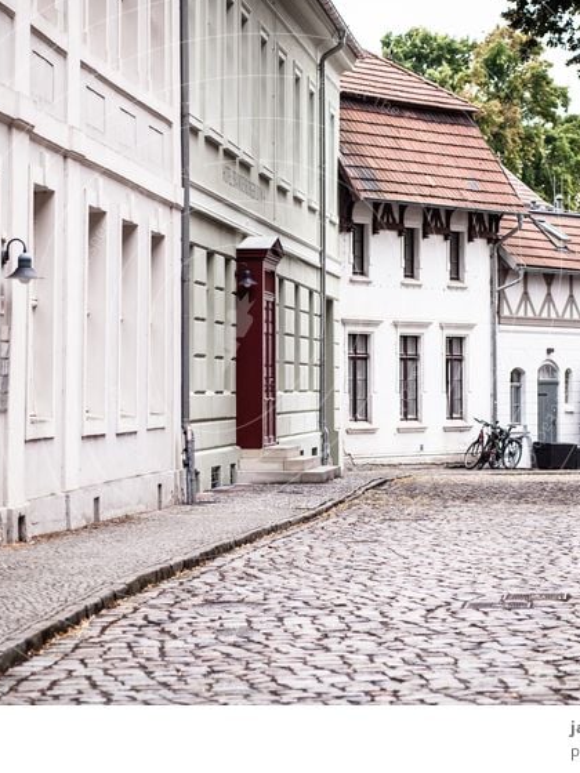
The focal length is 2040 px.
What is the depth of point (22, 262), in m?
16.281
